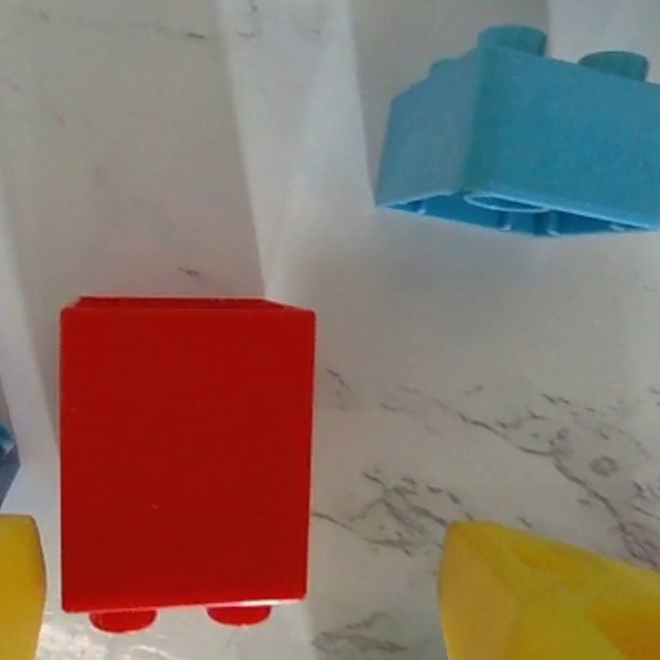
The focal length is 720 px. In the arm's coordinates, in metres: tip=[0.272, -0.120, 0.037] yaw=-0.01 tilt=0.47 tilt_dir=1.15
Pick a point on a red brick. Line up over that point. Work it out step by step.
Red brick: pixel (184, 455)
Spot straight below the gripper: (242, 555)
Offset right in the picture ≈ -0.007 m
Offset up in the picture ≈ 0.015 m
Picture right, in the arm's axes = (cos(yaw), sin(yaw)) = (cos(-0.01), sin(-0.01)) = (1.000, -0.010)
Picture up, in the arm's axes = (-sin(yaw), cos(yaw)) = (0.010, 1.000)
Move = offset right * picture right + offset up * picture up = -0.007 * (1.000, -0.010) + 0.015 * (0.010, 1.000) = (-0.007, 0.015) m
Goal = tip + move = (0.272, -0.120) + (-0.007, 0.015) = (0.265, -0.105) m
Distance to move = sqrt((-0.007)^2 + 0.015^2) = 0.017 m
Lined up before the move (within 0.02 m)? 0.017 < 0.02, so yes
